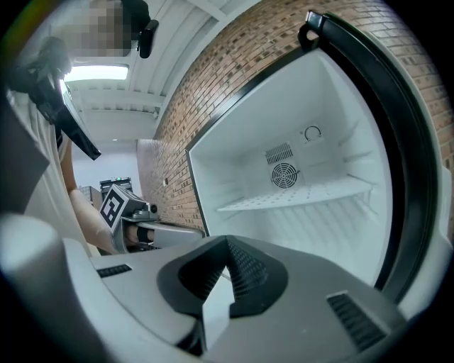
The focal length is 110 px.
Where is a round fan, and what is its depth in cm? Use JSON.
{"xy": [284, 174], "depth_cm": 31.8}
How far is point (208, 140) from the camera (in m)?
0.276
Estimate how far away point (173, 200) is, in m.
1.462
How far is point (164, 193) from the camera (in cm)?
174.1
